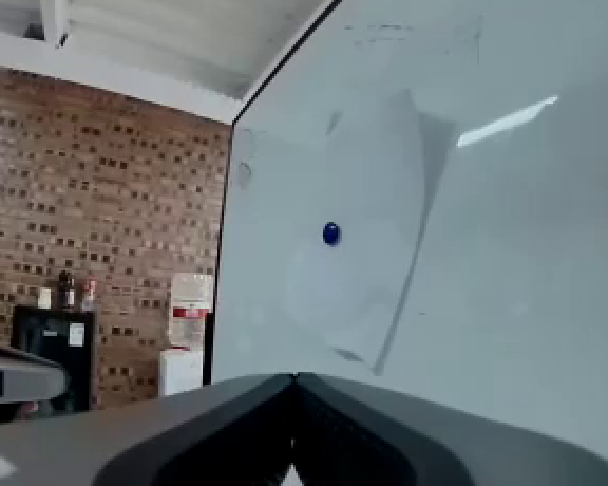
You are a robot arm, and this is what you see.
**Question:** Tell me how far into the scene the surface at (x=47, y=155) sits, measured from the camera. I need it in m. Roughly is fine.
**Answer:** Its depth is about 1.55m.

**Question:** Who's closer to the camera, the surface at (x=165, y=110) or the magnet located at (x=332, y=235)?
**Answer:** I'd say the magnet located at (x=332, y=235).

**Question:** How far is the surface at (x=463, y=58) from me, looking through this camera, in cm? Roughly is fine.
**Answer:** Depth: 24cm.

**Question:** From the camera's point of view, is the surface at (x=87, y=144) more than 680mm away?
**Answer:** yep

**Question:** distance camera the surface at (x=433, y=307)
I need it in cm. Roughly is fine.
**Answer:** Close to 25cm.

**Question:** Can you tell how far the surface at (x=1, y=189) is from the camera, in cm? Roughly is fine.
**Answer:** Close to 142cm.

